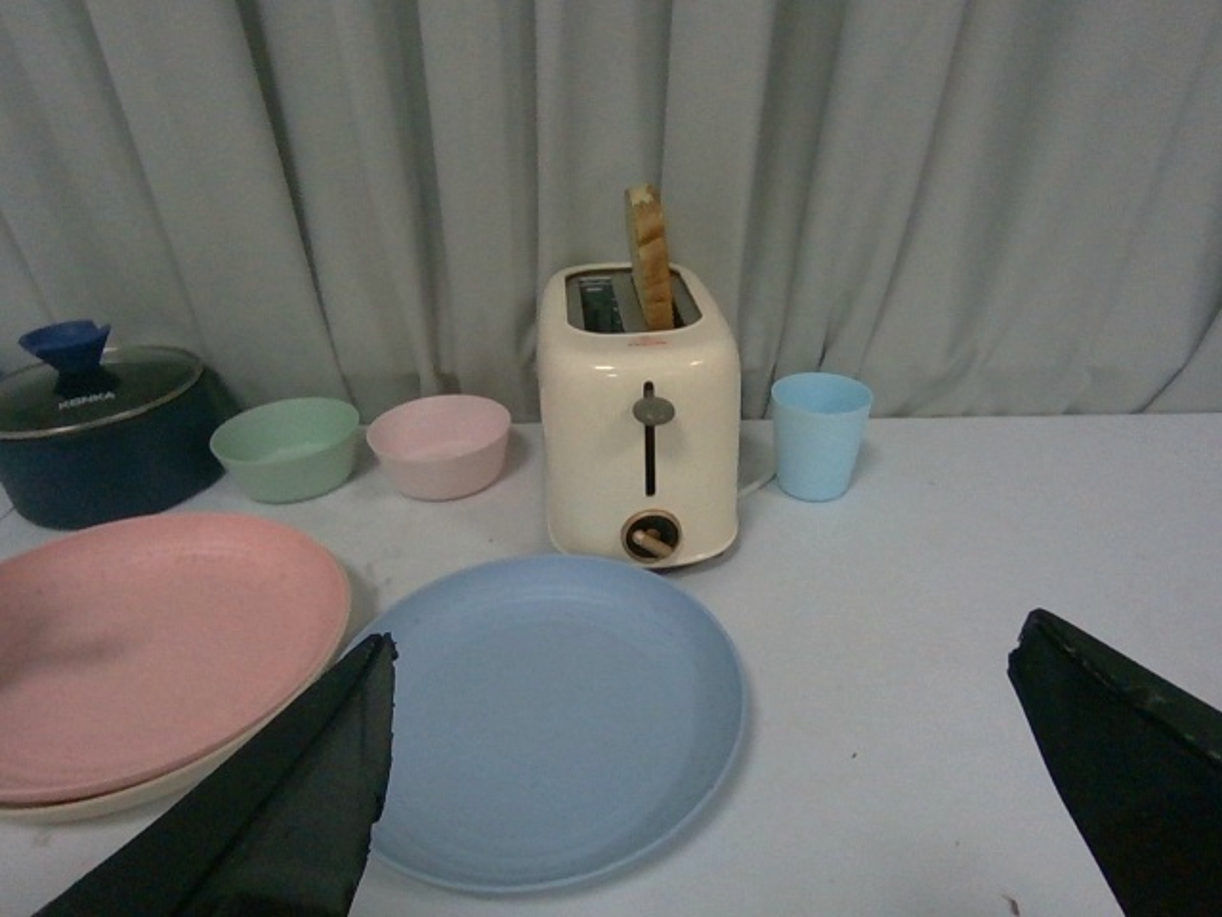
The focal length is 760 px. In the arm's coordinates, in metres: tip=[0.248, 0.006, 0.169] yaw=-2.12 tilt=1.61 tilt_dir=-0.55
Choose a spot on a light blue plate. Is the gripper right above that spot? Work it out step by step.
Light blue plate: pixel (569, 692)
Going straight down, the gripper lands: below the picture
Error right in the picture ~ -0.041 m
Error up in the picture ~ 0.245 m
Picture right, in the arm's axes = (cos(yaw), sin(yaw)) = (cos(-2.12), sin(-2.12)) = (-0.522, -0.853)
Picture up, in the arm's axes = (-sin(yaw), cos(yaw)) = (0.853, -0.522)
Move = error right * picture right + error up * picture up = -0.041 * (-0.522, -0.853) + 0.245 * (0.853, -0.522) = (0.230, -0.093) m
New position = tip + move = (0.248, 0.006) + (0.230, -0.093) = (0.478, -0.087) m
Length of the move = sqrt(0.230**2 + (-0.093)**2) = 0.248 m
Lined up (within 0.02 m)? 0.248 >= 0.02, so no
